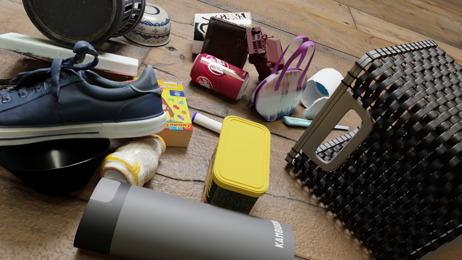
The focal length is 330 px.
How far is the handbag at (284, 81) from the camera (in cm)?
65.3
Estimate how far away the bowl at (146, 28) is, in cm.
75.5
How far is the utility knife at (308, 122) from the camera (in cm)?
71.2
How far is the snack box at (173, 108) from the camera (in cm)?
56.8
